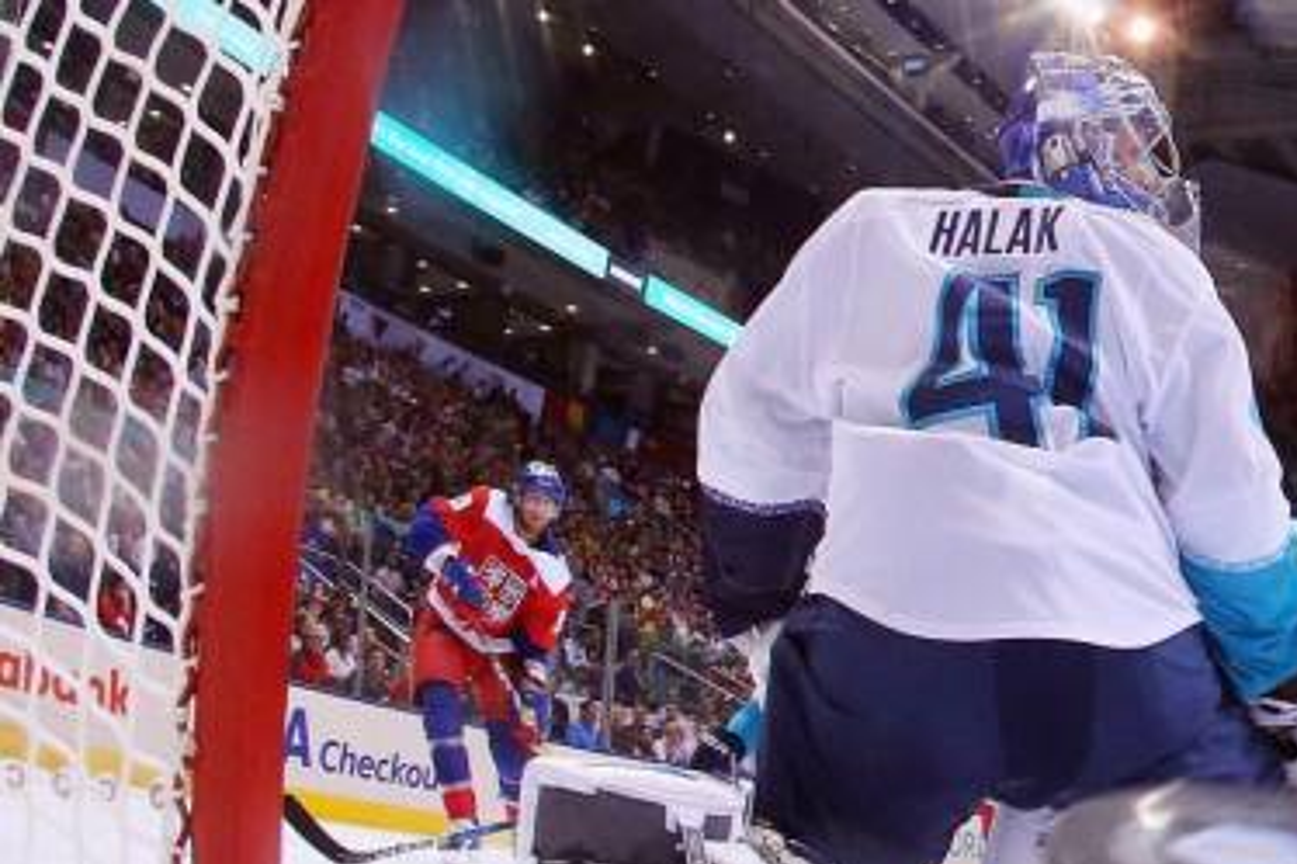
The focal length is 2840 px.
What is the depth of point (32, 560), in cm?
267.4
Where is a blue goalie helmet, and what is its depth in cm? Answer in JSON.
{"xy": [1097, 140], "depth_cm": 365.3}
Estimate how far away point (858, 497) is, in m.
3.426
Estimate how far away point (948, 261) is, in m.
3.488
